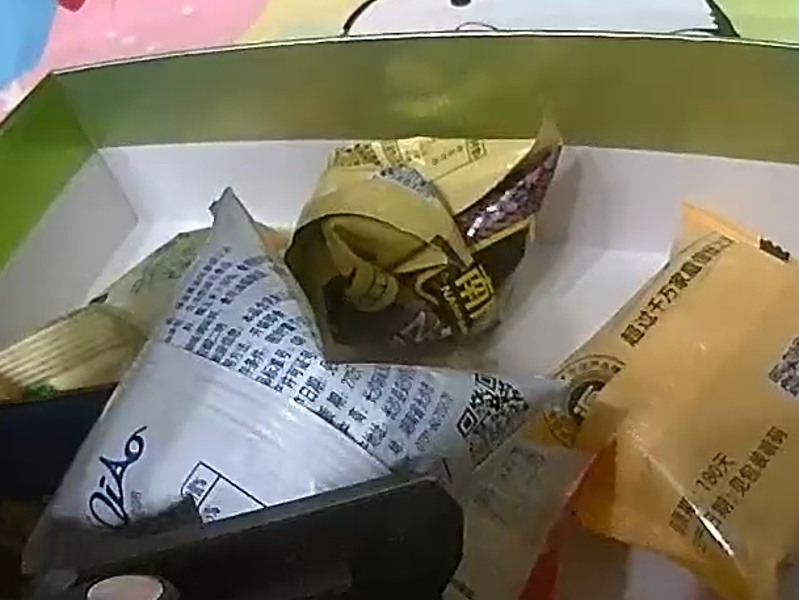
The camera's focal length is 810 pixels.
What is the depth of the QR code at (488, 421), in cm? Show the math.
Physical size: about 1.2 cm
Edges: (475, 459), (504, 381)
Size in pixels = sqrt((504 - 475)^2 + (459 - 381)^2) = 83 px
Depth = focal length * physical size / size in pixels = 810 * 1.2 / 83 = 11.7 cm
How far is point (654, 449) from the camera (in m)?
0.14
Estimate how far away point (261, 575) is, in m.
0.08
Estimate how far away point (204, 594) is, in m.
0.07
